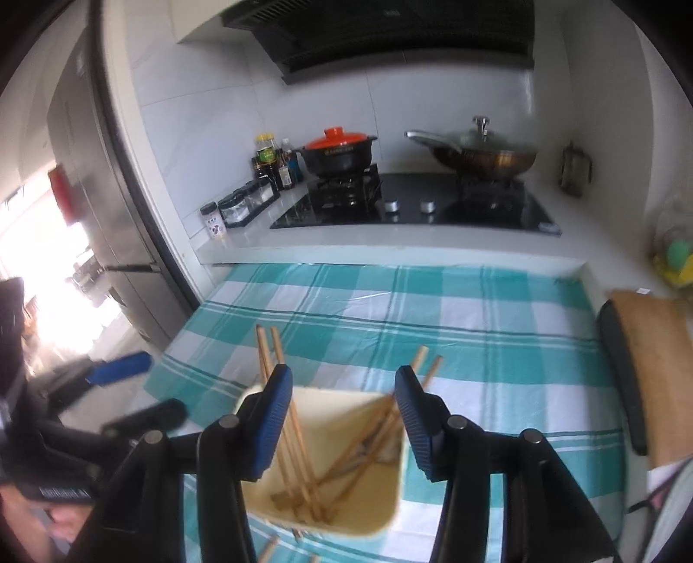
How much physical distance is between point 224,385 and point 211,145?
76.9 centimetres

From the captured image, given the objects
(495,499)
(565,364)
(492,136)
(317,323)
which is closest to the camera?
(495,499)

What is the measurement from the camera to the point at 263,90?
0.82 m

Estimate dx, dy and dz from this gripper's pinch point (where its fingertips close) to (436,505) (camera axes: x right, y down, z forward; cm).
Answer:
(10.3, 19.2, 8.7)

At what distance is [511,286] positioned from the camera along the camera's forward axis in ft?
1.43

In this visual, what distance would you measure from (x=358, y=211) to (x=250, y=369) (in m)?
0.47

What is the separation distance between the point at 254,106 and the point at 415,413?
1.20 metres

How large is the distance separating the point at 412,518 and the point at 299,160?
116.2 centimetres

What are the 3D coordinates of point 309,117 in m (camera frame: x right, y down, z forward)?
(-0.130, -0.724, 0.870)

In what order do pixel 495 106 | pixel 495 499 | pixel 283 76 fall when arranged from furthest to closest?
pixel 283 76, pixel 495 106, pixel 495 499

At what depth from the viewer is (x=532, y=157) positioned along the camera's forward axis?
0.46 m

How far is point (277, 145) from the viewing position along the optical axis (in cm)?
95.2

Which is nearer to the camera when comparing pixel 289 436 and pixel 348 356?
pixel 289 436

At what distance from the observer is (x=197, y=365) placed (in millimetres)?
446

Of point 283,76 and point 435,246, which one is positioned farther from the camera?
point 283,76

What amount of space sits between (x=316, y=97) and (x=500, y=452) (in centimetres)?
112.3

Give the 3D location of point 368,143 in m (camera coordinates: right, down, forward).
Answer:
(0.076, -0.446, 0.664)

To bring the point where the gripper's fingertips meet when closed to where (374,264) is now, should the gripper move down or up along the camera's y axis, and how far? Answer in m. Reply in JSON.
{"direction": "up", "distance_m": 0.111}

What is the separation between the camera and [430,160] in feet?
2.81

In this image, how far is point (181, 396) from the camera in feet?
1.29

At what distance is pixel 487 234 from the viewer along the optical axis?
490mm

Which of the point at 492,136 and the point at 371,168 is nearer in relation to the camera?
the point at 492,136

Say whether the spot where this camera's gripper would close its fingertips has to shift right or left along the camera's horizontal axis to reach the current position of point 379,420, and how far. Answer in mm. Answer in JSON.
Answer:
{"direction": "right", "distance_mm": 32}

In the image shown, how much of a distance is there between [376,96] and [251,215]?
62.5cm

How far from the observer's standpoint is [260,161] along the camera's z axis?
0.89 meters

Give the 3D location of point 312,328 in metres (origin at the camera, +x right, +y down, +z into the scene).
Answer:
(-0.053, 0.050, 0.465)

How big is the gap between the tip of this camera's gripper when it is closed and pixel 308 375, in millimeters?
279
